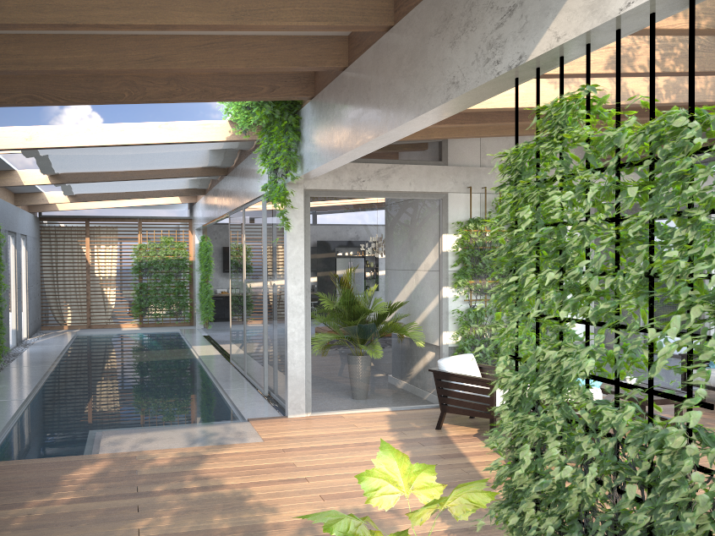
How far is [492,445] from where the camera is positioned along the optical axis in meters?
3.65

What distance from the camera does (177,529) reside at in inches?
199

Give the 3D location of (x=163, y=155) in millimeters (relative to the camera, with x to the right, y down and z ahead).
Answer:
(-3114, -1797, 12053)

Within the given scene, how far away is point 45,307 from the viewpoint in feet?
70.5

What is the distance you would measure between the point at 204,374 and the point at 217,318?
411 inches

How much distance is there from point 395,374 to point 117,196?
10.6 metres

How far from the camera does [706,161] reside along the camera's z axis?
10.4 m

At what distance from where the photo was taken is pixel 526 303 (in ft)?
11.9

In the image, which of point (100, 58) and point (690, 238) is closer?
point (690, 238)

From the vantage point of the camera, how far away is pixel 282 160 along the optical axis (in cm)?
781

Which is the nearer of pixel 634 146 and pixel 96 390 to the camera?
pixel 634 146

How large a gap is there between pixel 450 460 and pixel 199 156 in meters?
7.45

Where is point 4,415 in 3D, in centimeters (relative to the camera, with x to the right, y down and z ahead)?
(-422, 177, 893)

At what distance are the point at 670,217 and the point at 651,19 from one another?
0.76 metres

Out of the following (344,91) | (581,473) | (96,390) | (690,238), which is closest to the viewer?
(690,238)

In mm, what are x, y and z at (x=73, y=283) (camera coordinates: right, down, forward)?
(-7840, 434, 20685)

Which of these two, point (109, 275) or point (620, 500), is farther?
point (109, 275)

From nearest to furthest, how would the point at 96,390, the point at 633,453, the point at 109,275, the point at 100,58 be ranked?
1. the point at 633,453
2. the point at 100,58
3. the point at 96,390
4. the point at 109,275

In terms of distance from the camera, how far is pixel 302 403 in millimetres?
8710

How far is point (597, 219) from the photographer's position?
2.95 metres

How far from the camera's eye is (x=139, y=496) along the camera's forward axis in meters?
5.76

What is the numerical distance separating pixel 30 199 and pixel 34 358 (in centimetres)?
427

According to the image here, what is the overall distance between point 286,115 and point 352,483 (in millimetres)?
3766
